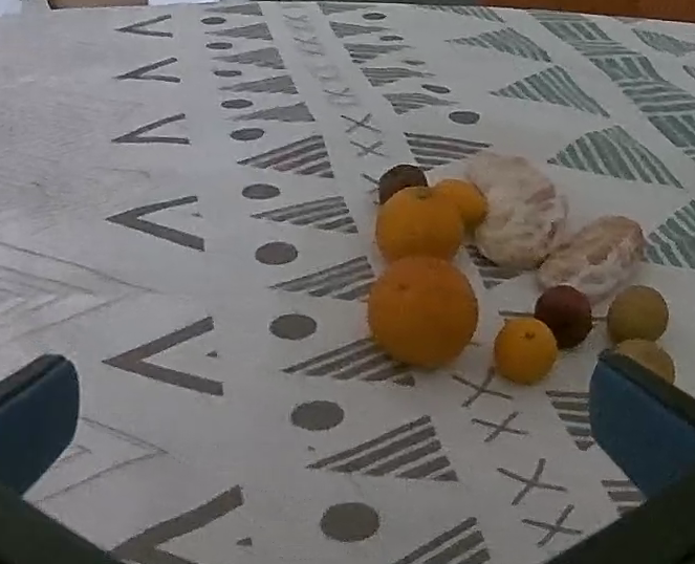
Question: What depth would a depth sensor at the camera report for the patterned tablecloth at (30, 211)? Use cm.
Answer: 35.0 cm.

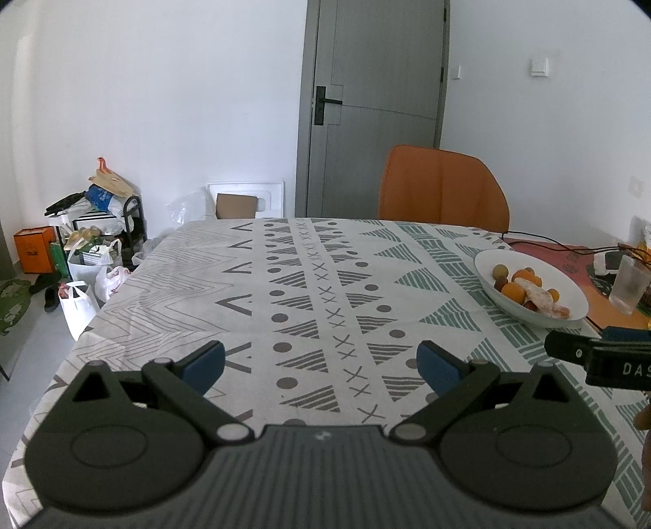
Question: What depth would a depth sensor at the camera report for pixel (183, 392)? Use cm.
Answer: 7.2 cm.

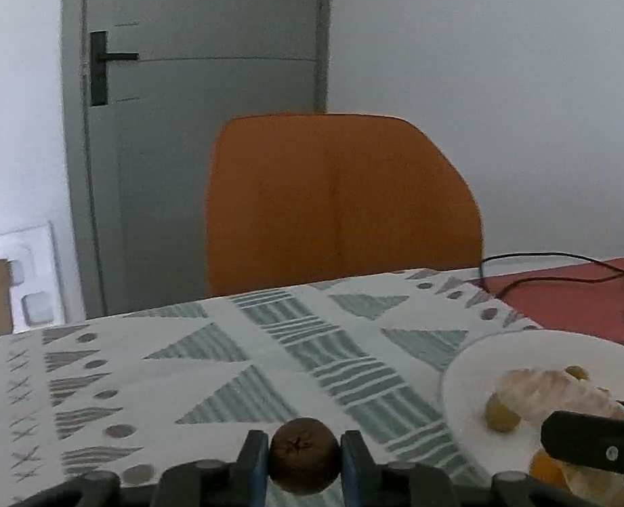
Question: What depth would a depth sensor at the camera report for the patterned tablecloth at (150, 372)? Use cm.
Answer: 34.7 cm.

